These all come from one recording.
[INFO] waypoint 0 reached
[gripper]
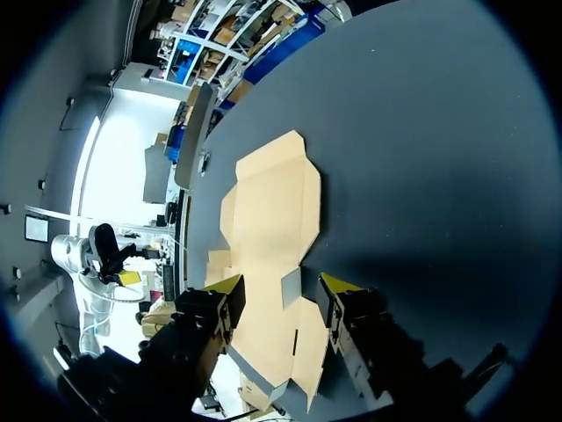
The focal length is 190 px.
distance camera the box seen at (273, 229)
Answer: approx. 0.261 metres
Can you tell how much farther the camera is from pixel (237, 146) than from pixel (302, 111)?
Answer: approx. 0.167 metres
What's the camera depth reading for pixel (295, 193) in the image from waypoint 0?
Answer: approx. 0.236 metres
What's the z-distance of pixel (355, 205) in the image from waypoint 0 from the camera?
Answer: approx. 0.168 metres
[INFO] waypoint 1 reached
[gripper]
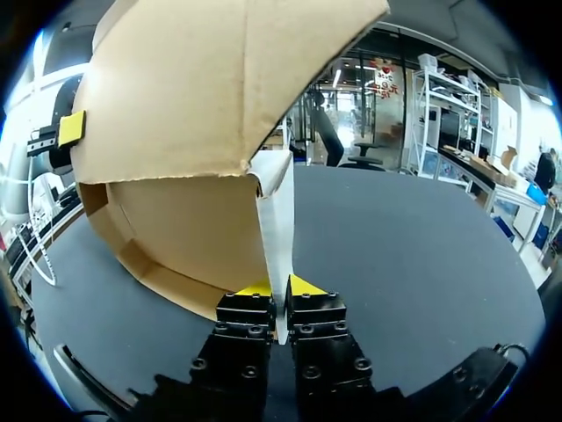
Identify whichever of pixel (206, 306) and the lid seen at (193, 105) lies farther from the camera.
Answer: pixel (206, 306)
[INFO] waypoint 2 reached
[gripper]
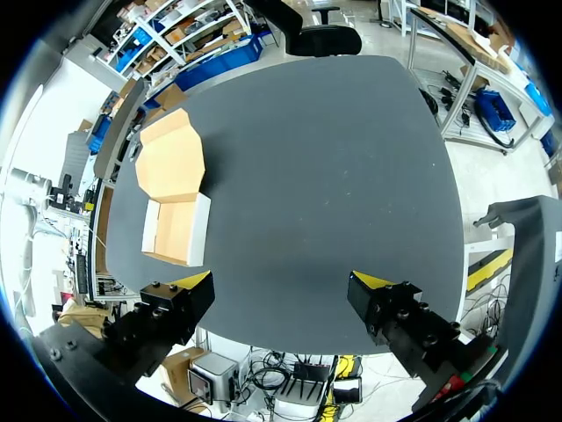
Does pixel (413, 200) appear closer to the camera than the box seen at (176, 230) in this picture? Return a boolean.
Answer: true
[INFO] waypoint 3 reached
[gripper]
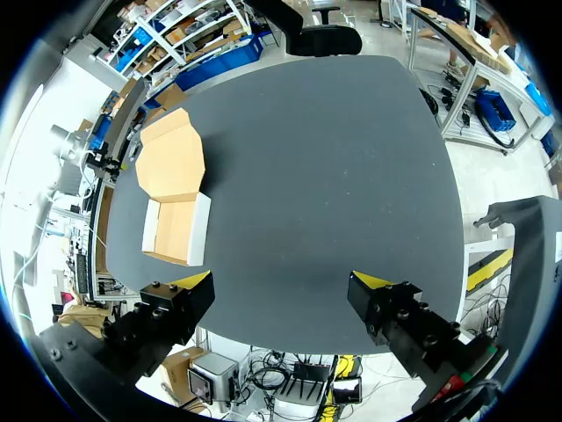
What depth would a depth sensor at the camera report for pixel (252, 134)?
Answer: approx. 0.377 metres
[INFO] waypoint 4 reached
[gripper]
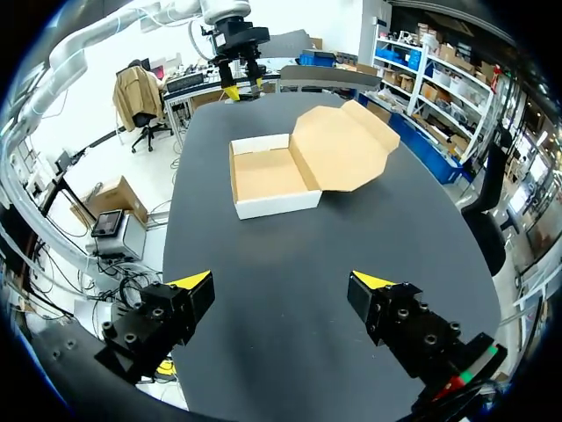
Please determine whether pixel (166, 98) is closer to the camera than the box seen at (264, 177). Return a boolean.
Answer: false
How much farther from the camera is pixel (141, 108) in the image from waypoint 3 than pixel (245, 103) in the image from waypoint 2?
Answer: 1.336 metres
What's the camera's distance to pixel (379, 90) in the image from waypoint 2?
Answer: approx. 0.307 metres
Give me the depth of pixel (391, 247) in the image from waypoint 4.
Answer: approx. 0.283 metres
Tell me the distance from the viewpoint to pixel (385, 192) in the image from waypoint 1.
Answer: approx. 0.348 metres
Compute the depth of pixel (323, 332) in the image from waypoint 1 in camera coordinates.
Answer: approx. 0.062 metres
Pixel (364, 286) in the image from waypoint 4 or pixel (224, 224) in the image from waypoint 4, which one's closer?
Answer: pixel (364, 286) in the image from waypoint 4
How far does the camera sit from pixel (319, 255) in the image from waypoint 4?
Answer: approx. 0.275 metres
